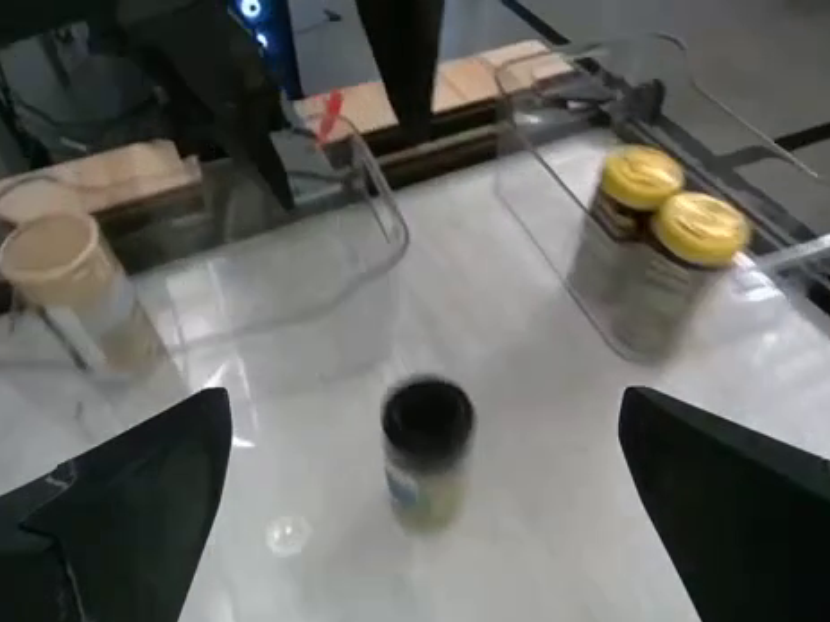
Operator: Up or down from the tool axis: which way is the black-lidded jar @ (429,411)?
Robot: down
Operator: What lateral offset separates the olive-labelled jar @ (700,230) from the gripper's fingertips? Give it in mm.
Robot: right: 170 mm
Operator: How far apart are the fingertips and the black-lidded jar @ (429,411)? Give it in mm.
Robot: 168 mm
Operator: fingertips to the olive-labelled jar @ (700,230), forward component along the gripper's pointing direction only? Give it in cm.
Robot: 23.3 cm
